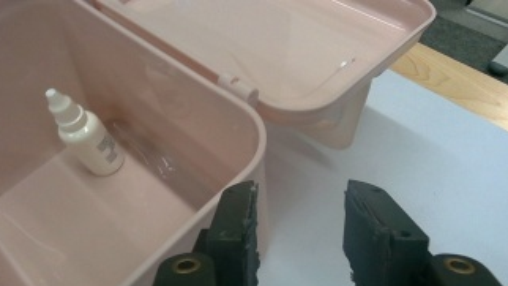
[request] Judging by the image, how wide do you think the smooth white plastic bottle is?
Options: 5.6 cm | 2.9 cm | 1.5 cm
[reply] 2.9 cm
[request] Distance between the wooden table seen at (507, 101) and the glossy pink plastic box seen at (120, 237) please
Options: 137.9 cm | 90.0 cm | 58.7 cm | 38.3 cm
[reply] 38.3 cm
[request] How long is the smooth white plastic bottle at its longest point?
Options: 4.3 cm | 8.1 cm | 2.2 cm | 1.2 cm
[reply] 8.1 cm
